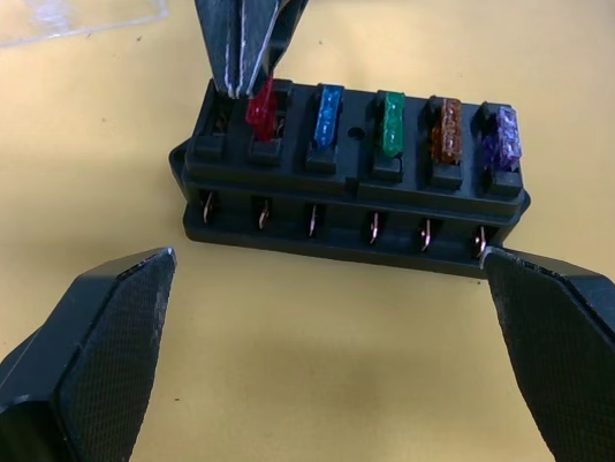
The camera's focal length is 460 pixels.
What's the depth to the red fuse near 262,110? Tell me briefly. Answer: About 12.4 centimetres.
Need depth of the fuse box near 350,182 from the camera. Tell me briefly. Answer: Depth: 12.5 centimetres.
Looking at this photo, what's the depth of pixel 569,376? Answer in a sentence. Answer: It's roughly 7.3 centimetres from the lens.
